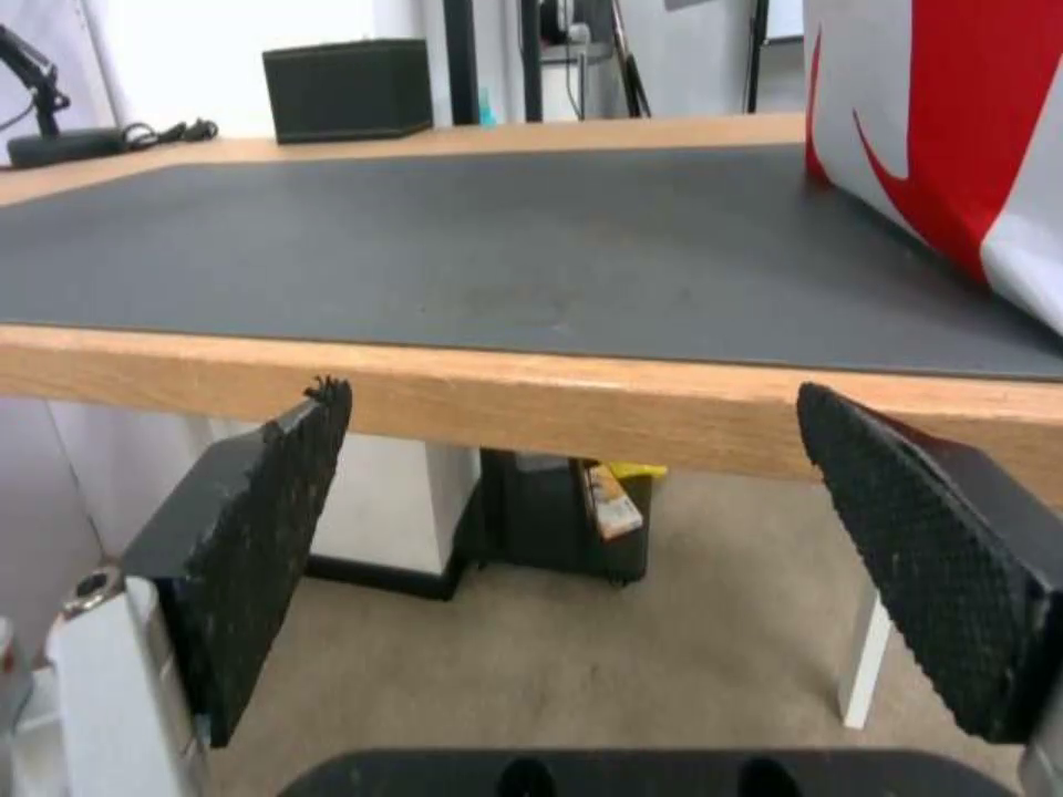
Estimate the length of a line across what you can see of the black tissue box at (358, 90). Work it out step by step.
Actual span ≈ 22.5 cm
Edge pixels: (270, 99), (430, 84)
Apparent span = √((430 − 270)² + (99 − 84)²) = 161 px
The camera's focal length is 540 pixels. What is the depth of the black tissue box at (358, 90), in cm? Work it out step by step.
Distance from the camera = focal length × actual span ÷ apparent span = 540 × 22.5 ÷ 161 = 75.5 cm
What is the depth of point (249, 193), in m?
0.534
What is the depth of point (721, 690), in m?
0.993
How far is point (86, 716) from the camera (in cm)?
5.9
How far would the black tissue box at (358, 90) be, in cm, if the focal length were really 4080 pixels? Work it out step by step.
Distance from the camera = focal length × actual span ÷ apparent span = 4080 × 22.5 ÷ 161 = 570.2 cm
